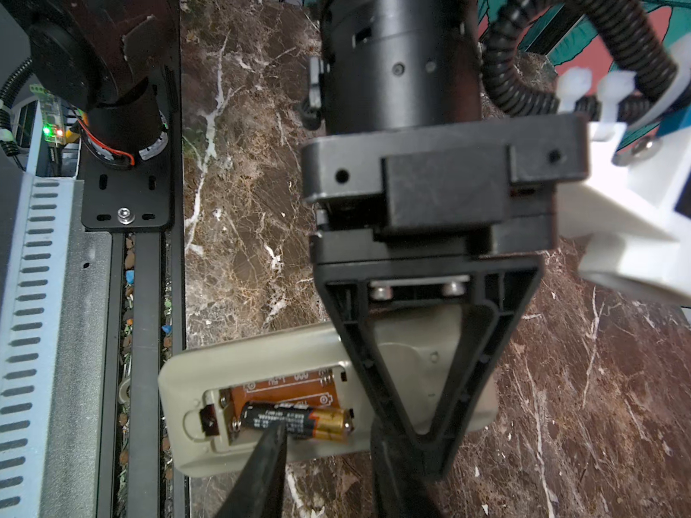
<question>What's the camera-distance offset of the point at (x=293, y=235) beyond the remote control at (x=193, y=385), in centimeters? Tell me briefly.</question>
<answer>I'd say 20.4 centimeters.</answer>
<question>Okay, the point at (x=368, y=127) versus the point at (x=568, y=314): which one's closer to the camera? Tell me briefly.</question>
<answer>the point at (x=368, y=127)</answer>
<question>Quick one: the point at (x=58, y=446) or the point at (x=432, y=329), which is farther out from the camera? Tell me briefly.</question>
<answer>The point at (x=58, y=446) sits farther back.</answer>
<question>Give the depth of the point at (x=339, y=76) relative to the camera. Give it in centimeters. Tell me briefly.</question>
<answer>9.7 centimeters from the camera.</answer>
